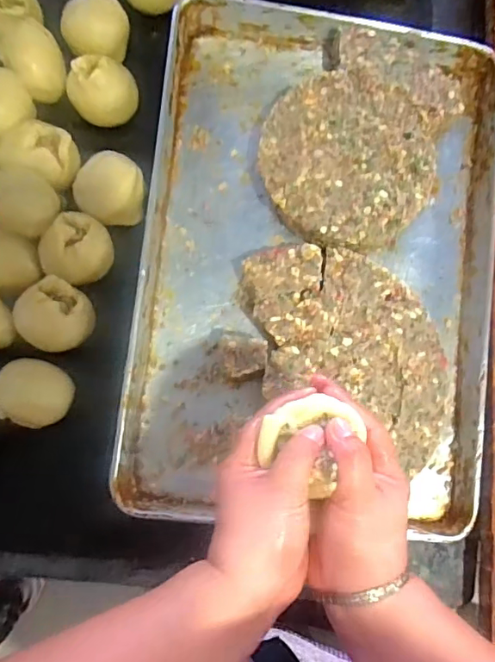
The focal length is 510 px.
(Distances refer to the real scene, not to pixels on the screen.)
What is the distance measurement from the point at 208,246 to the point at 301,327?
16.1cm

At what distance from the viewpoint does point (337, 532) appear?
0.311 meters

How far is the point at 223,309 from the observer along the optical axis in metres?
0.619

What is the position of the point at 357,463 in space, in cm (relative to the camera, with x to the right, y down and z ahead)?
(7.2, 8.6, 31.7)

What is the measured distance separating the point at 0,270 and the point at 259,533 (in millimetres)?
436

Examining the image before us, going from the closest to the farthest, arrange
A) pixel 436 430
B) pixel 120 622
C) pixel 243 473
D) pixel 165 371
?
pixel 120 622 → pixel 243 473 → pixel 436 430 → pixel 165 371

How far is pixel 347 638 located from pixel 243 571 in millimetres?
89

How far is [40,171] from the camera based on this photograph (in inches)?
23.35

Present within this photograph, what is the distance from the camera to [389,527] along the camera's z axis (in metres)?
0.311

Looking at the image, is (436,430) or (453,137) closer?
(436,430)

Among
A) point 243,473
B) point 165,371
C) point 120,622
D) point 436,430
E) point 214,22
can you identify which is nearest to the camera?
point 120,622

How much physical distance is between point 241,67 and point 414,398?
0.464 m

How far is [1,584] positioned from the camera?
1074mm

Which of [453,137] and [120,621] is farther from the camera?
[453,137]

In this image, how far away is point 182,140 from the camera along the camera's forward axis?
65.1cm

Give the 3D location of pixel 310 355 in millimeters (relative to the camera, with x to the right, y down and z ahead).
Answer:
(70, 28, 555)

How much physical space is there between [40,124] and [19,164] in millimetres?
60

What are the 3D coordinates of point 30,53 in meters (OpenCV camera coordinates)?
(-0.239, -0.303, 0.623)

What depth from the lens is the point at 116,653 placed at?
0.877 ft

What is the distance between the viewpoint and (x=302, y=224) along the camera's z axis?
598 millimetres

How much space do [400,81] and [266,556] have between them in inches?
22.26

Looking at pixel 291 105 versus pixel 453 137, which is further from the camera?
pixel 453 137

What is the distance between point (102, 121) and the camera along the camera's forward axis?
64.8cm
